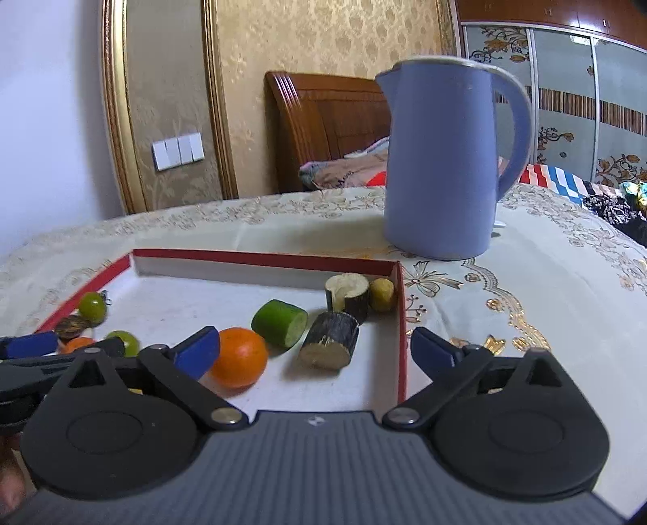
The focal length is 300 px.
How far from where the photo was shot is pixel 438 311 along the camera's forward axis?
0.25 m

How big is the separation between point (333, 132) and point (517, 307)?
118.4 centimetres

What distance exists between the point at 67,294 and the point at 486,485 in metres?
0.46

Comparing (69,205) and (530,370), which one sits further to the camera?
(69,205)

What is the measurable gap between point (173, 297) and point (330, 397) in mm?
201

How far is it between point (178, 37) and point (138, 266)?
2.826 ft

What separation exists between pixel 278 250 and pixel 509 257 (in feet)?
0.95

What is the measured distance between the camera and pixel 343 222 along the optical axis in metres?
0.44

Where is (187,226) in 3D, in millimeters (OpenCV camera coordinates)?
(-215, -50, 479)

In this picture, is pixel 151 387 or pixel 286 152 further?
pixel 286 152

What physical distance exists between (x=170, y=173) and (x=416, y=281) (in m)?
0.87

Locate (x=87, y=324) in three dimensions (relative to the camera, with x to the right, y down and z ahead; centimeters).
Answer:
(-22.3, 6.8, 22.8)

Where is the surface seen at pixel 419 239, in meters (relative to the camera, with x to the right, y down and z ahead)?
(0.121, -0.019, 0.336)

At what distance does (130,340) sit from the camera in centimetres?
19.8

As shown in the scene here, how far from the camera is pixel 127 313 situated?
0.27 m

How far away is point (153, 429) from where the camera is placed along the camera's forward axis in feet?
0.15

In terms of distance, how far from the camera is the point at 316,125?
1.18 meters

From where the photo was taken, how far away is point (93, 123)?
69.4 cm

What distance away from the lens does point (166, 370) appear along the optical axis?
0.235 feet

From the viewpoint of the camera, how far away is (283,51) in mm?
1074

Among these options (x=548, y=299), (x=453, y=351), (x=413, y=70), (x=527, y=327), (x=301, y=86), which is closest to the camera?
(x=453, y=351)

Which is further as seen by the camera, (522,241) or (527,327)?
(522,241)

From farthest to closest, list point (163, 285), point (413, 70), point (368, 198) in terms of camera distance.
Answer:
point (368, 198), point (163, 285), point (413, 70)
